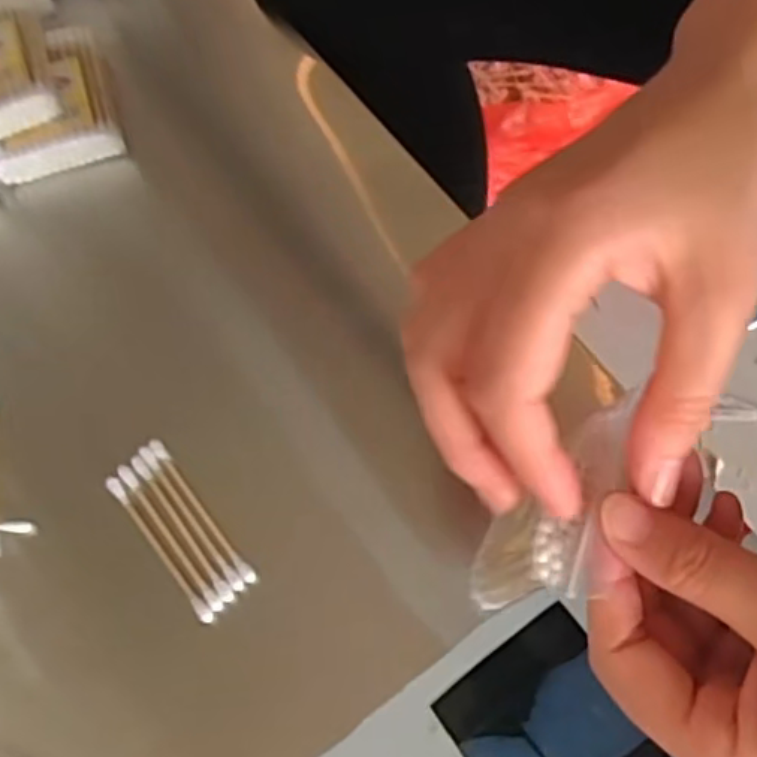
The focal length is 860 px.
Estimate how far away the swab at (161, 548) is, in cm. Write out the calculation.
Edge pixels: (113, 476), (214, 620)
True size ~ 6.8 cm
Size in the image = sqrt((214 - 113)**2 + (620 - 476)**2) = 176 px
Depth = focal length * true size / size in the image = 860 * 6.8 / 176 = 33.2 cm
